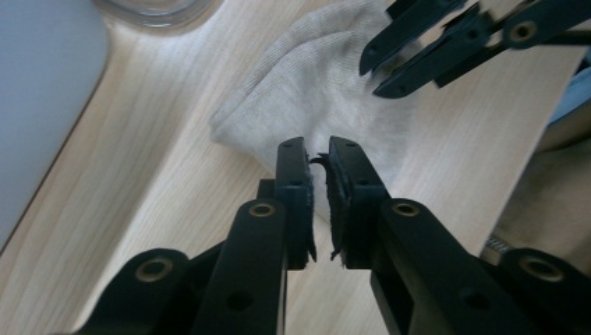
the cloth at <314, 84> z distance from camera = 14.1 cm
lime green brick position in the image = not in view
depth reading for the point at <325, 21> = 14.0 cm
